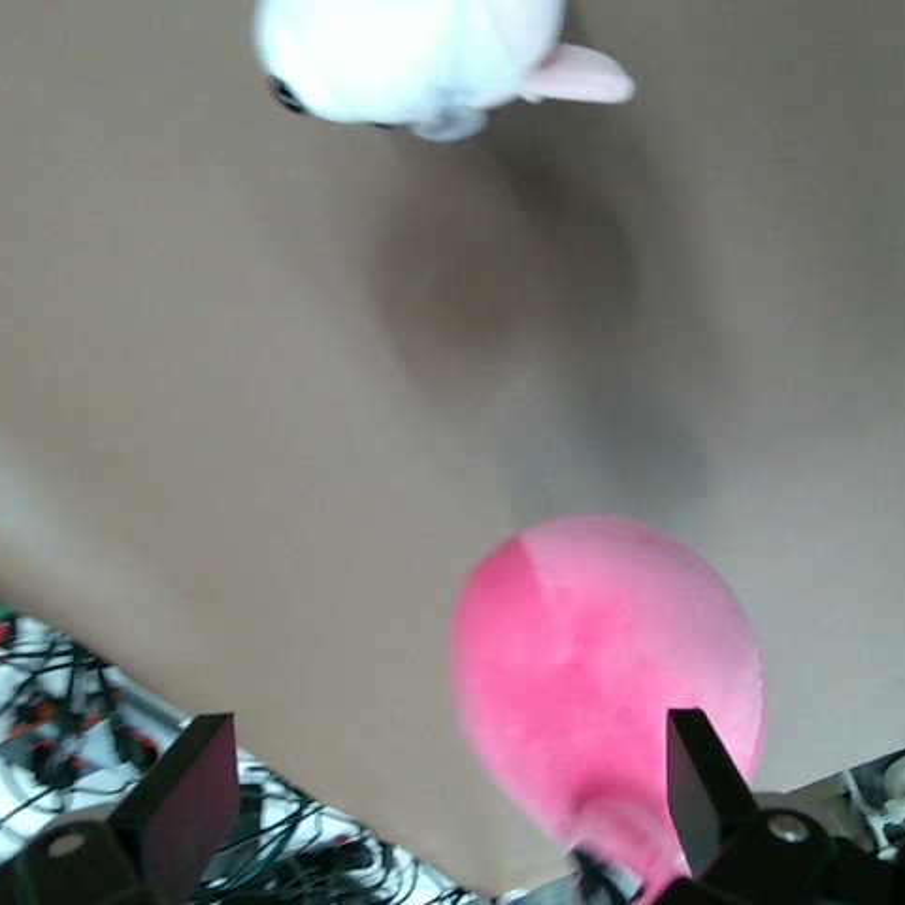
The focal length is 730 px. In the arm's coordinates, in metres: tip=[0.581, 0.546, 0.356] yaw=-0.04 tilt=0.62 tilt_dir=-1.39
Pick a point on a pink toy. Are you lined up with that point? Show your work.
Pink toy: pixel (594, 623)
Going straight down, the gripper lands at: (383, 167)
Gap right in the picture: about 0.072 m
Gap up in the picture: about -0.122 m
Picture right, in the arm's axes = (cos(yaw), sin(yaw)) = (cos(-0.04), sin(-0.04)) = (0.999, -0.040)
Picture up, in the arm's axes = (-sin(yaw), cos(yaw)) = (0.040, 0.999)
Move = gap right * picture right + gap up * picture up = 0.072 * (0.999, -0.040) + (-0.122) * (0.040, 0.999) = (0.067, -0.125) m
Target = tip + move = (0.581, 0.546) + (0.067, -0.125) = (0.648, 0.421) m
Length of the move = sqrt(0.067^2 + (-0.125)^2) = 0.142 m
Lined up (within 0.02 m)? 0.142 >= 0.02, so no
